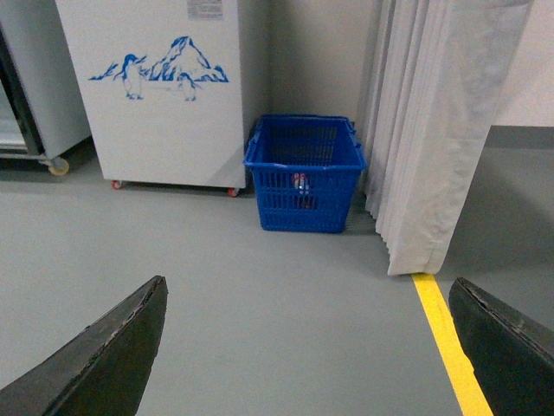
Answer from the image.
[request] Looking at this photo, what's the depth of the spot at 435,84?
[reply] 24.7 in
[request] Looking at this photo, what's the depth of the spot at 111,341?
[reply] 2.9 in
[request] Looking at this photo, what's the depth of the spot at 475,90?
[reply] 24.4 in
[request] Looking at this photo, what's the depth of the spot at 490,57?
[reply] 23.3 in
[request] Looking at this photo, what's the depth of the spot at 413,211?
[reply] 30.2 in
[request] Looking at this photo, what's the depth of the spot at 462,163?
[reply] 27.1 in
